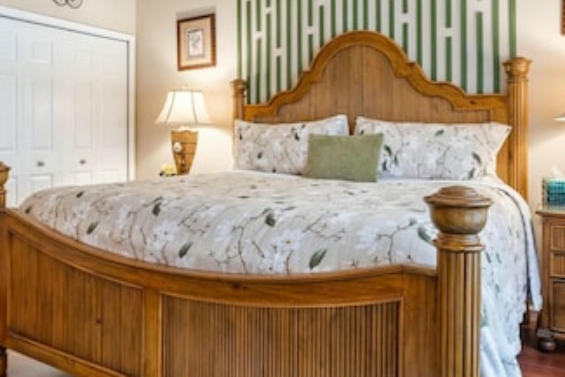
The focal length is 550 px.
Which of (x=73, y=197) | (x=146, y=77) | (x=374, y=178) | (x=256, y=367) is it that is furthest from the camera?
(x=146, y=77)

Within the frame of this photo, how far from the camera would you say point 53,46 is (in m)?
4.00

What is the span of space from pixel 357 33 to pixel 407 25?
32cm

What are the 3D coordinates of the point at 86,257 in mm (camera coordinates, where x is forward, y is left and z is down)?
(1970, 726, 255)

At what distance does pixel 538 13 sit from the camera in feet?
10.7

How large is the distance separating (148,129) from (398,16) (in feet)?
7.75

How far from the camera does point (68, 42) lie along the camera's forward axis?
412cm

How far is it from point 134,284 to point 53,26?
2.92m

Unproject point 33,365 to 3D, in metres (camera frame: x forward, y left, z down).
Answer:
(2.46, 1.14, 0.81)

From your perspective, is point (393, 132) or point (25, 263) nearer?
point (25, 263)

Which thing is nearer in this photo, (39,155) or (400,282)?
(400,282)

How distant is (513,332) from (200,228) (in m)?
1.28

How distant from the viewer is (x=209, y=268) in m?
1.73

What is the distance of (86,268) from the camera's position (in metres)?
1.98

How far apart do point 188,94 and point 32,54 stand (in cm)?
122

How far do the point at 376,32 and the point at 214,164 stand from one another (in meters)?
1.66

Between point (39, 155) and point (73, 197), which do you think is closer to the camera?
point (73, 197)

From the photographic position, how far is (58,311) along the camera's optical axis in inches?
83.1

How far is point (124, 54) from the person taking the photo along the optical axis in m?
4.68

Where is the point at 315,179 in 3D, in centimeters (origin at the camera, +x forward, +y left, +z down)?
(306, -17, -6)

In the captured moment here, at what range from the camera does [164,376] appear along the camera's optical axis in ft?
6.06

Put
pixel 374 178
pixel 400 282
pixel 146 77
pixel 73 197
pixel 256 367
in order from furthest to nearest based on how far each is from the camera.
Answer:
pixel 146 77
pixel 374 178
pixel 73 197
pixel 256 367
pixel 400 282

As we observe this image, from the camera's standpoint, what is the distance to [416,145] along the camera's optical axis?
324cm
